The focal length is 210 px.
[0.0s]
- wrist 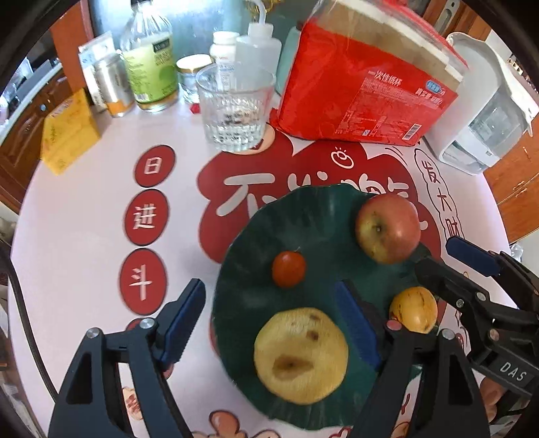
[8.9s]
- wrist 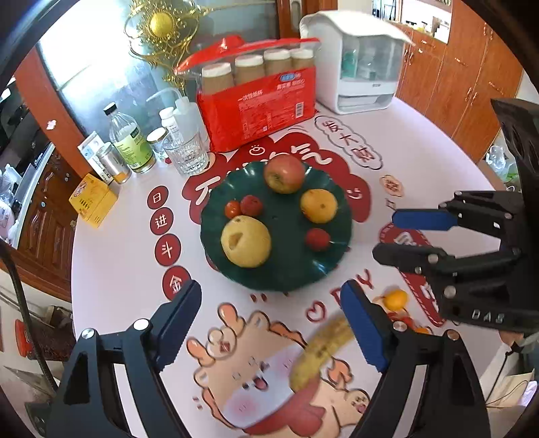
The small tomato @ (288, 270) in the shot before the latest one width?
2.8 cm
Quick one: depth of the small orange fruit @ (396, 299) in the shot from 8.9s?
23.6 cm
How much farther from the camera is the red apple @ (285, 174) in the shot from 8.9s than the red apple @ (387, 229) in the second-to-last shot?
16.3 cm
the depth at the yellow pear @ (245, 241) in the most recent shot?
26.2 cm
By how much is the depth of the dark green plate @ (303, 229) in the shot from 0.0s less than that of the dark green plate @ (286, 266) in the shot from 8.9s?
10.8 cm
